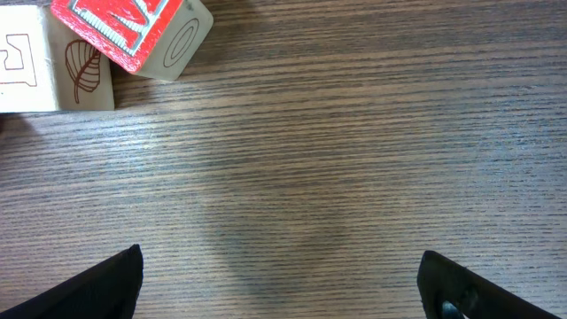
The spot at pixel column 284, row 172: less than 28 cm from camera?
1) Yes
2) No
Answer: 1)
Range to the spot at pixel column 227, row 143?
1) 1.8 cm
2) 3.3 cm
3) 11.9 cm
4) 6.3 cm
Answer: 3)
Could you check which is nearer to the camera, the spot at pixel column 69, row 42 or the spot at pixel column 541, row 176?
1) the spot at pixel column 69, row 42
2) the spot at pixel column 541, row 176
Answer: 1)
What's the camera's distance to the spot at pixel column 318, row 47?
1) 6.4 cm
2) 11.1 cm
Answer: 2)
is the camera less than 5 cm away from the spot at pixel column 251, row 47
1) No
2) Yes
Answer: 1)
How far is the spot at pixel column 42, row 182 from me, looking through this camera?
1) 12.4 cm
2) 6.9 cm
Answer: 1)
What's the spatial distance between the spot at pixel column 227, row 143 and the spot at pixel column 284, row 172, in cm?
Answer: 2.7 cm
